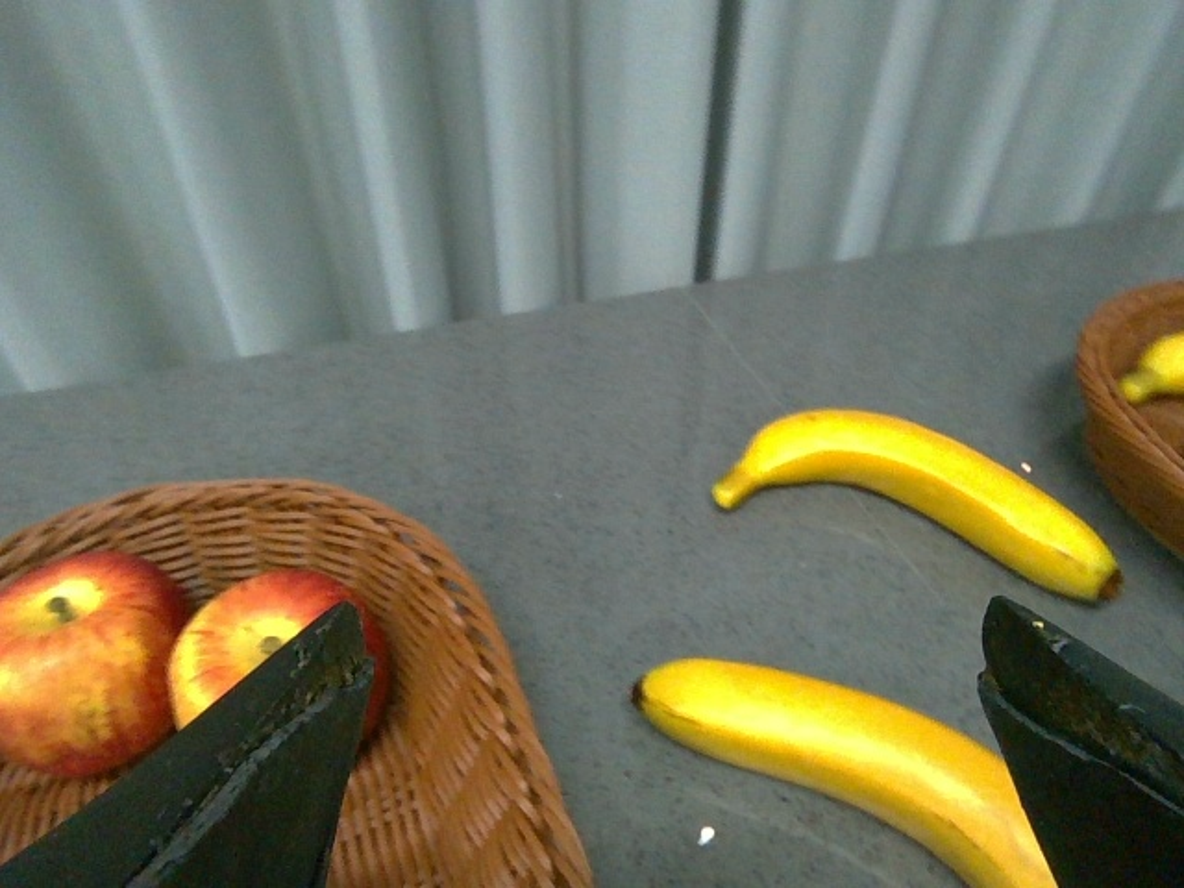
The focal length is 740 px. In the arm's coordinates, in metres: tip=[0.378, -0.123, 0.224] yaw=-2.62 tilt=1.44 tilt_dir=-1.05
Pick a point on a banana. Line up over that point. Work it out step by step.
Banana: at (894, 457)
Going straight down, the gripper lands: below the picture
Error right in the picture ≈ 0.151 m
Error up in the picture ≈ 0.239 m
Picture right, in the arm's axes = (cos(yaw), sin(yaw)) = (cos(-2.62), sin(-2.62)) = (-0.867, -0.498)
Picture up, in the arm's axes = (-sin(yaw), cos(yaw)) = (0.498, -0.867)
Move = error right * picture right + error up * picture up = 0.151 * (-0.867, -0.498) + 0.239 * (0.498, -0.867) = (-0.012, -0.282) m
Target = tip + move = (0.378, -0.123) + (-0.012, -0.282) = (0.366, -0.405) m
Distance to move = sqrt((-0.012)^2 + (-0.282)^2) = 0.282 m
Already lined up (within 0.02 m)? 0.282 >= 0.02, so no
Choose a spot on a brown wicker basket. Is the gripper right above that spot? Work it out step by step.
Brown wicker basket: at (454, 803)
Going straight down, the gripper lands: below the picture
Error right in the picture ≈ -0.054 m
Error up in the picture ≈ 0.057 m
Picture right, in the arm's axes = (cos(yaw), sin(yaw)) = (cos(-2.62), sin(-2.62)) = (-0.867, -0.498)
Picture up, in the arm's axes = (-sin(yaw), cos(yaw)) = (0.498, -0.867)
Move = error right * picture right + error up * picture up = -0.054 * (-0.867, -0.498) + 0.057 * (0.498, -0.867) = (0.075, -0.023) m
Target = tip + move = (0.378, -0.123) + (0.075, -0.023) = (0.453, -0.146) m
Distance to move = sqrt(0.075^2 + (-0.023)^2) = 0.078 m
Lined up (within 0.02 m)? 0.078 >= 0.02, so no
